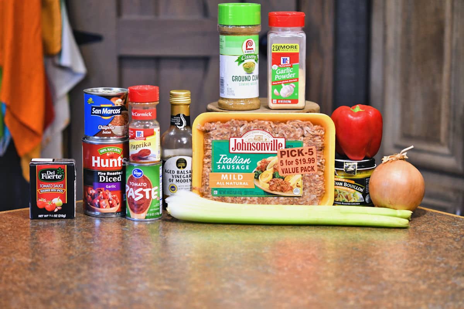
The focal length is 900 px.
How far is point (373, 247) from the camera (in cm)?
123.8
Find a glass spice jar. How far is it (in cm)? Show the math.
Location: (144, 124)
Edge pixels: (142, 85), (145, 162)
Size in pixels = √((145 - 142)² + (162 - 85)²) = 77 px
Physical size ≈ 11.3 cm
Depth = focal length × physical size / size in pixels = 900 × 11.3 / 77 = 132.1 cm
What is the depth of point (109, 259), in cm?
119.5
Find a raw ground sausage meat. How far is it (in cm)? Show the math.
Location: (276, 131)
Edge pixels: (203, 147), (324, 165)
Size in pixels = √((324 - 203)² + (165 - 147)²) = 122 px
Physical size ≈ 18.4 cm
Depth = focal length × physical size / size in pixels = 900 × 18.4 / 122 = 135.7 cm
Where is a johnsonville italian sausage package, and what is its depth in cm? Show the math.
Location: (264, 158)
Edge pixels: (193, 154), (332, 161)
Size in pixels = √((332 - 193)² + (161 - 154)²) = 139 px
Physical size ≈ 21.0 cm
Depth = focal length × physical size / size in pixels = 900 × 21.0 / 139 = 136.0 cm
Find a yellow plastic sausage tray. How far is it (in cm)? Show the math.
Location: (266, 116)
Edge pixels: (193, 134), (333, 147)
Size in pixels = √((333 - 193)² + (147 - 134)²) = 141 px
Physical size ≈ 21.4 cm
Depth = focal length × physical size / size in pixels = 900 × 21.4 / 141 = 136.6 cm
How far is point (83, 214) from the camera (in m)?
1.37
